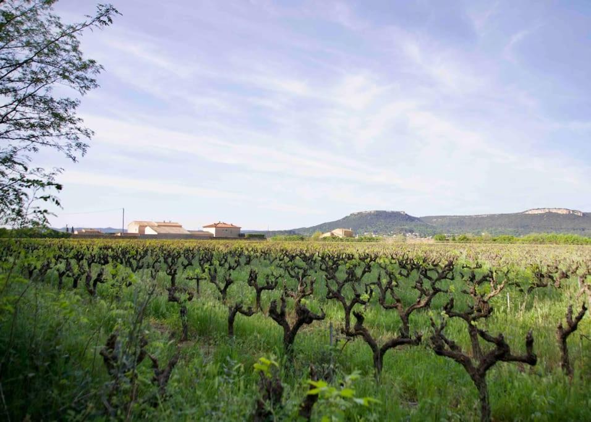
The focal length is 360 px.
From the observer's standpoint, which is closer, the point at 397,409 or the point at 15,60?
the point at 397,409

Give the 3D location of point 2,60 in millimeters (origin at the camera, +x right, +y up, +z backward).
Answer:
(-11742, 6051, -14617)

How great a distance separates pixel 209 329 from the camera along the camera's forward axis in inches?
294

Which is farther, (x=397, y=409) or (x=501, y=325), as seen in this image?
(x=501, y=325)

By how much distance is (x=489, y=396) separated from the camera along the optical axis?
4438mm

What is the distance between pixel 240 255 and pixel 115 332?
22.3 meters

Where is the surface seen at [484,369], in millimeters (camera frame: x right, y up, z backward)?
(2144, -1797, -4137)

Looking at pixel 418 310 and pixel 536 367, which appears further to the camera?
pixel 418 310

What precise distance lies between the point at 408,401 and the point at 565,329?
8.70ft

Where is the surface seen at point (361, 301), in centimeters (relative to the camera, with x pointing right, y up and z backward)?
(143, -197, -794)

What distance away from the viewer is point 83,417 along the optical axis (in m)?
3.25

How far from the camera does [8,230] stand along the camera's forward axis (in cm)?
522

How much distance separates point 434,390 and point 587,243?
79398mm

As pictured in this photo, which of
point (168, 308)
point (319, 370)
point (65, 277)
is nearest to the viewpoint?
point (319, 370)

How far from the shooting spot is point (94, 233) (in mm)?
73000

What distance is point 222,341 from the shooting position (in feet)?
22.0

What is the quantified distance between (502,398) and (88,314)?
6966 millimetres

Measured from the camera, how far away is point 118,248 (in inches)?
1323

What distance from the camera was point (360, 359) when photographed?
5887 millimetres

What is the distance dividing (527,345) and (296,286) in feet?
32.6

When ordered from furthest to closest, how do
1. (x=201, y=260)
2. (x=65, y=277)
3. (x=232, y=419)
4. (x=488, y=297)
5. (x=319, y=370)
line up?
(x=201, y=260) > (x=65, y=277) > (x=488, y=297) > (x=319, y=370) > (x=232, y=419)

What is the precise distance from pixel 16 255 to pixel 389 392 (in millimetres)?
4979

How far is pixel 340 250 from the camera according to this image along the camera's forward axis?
115 ft
